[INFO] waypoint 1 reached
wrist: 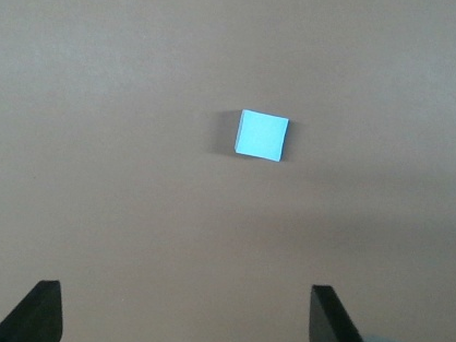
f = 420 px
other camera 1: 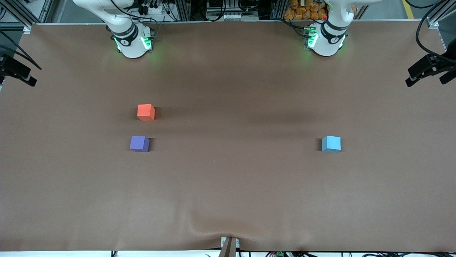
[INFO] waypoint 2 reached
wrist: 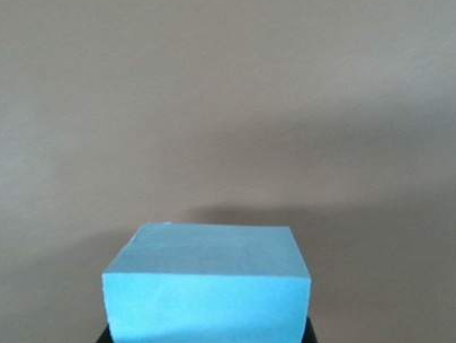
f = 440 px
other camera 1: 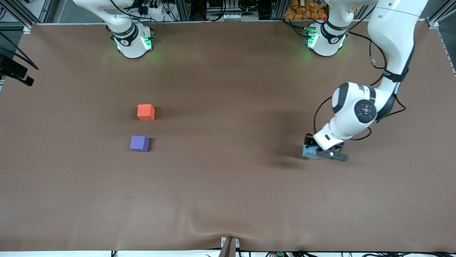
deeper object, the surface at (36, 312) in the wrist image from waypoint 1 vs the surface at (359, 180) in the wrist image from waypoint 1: the surface at (359, 180) in the wrist image from waypoint 1
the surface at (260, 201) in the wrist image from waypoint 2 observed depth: 23.6 centimeters
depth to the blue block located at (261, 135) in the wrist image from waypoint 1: 57.7 centimeters
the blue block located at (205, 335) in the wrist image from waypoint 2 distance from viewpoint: 12.2 centimeters
